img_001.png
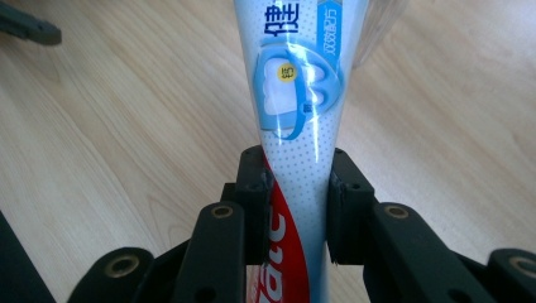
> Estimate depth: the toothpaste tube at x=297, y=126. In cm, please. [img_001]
~8 centimetres
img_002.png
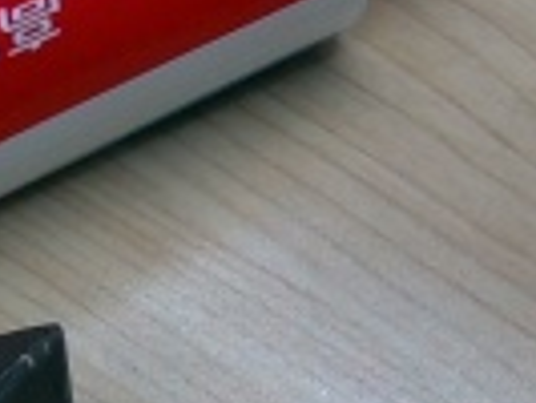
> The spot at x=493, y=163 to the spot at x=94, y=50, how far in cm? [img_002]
~6 centimetres
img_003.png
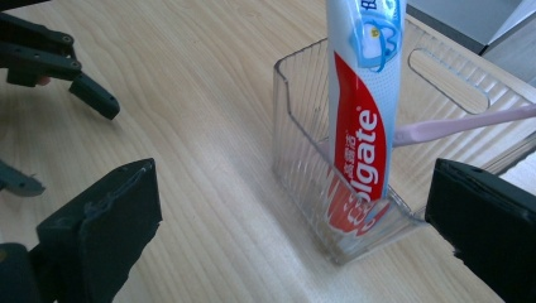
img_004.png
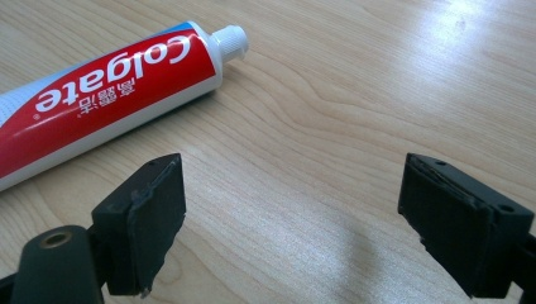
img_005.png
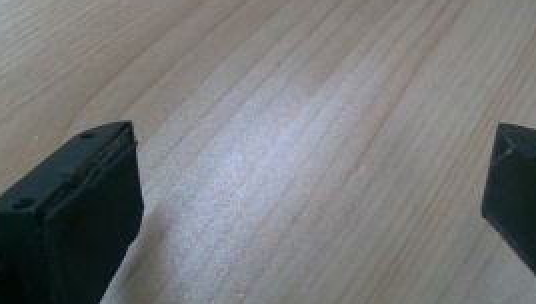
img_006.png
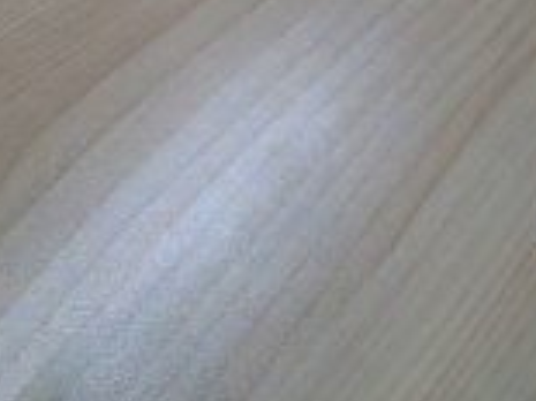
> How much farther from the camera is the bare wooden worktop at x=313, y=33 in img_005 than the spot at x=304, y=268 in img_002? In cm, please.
2 centimetres
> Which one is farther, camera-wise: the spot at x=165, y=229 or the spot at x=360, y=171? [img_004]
The spot at x=360, y=171
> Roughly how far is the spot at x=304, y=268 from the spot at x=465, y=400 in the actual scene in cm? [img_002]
~3 centimetres
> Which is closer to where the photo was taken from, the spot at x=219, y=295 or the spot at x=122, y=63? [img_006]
The spot at x=219, y=295
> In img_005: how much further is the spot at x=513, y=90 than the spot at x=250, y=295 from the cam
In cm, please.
~3 centimetres
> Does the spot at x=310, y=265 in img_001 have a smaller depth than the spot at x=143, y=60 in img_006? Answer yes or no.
Yes
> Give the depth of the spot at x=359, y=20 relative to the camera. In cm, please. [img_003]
~14 centimetres
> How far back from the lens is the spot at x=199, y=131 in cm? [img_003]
~26 centimetres
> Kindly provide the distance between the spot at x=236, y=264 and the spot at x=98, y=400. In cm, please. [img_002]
~3 centimetres
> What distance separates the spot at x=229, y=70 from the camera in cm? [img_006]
~18 centimetres
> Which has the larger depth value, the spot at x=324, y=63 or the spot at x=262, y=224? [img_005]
The spot at x=324, y=63
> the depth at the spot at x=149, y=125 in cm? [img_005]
~13 centimetres
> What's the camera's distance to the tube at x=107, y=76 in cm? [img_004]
~12 centimetres
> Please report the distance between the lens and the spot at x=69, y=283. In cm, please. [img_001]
~21 centimetres
